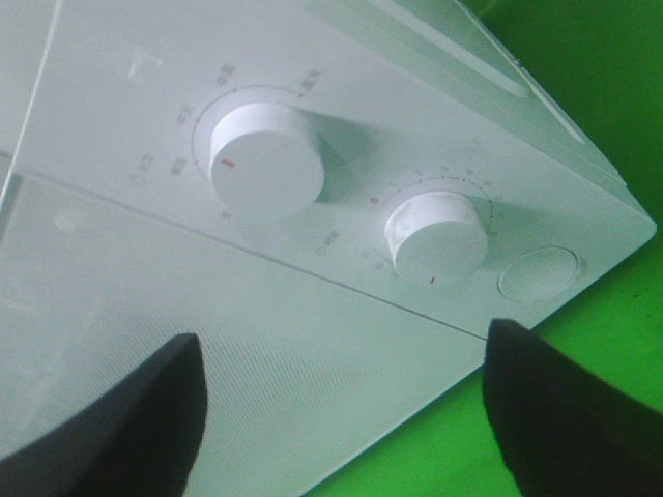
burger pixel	no burger in view
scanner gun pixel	scanner gun not found
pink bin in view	NO
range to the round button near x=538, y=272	9 inches
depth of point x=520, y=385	4 inches
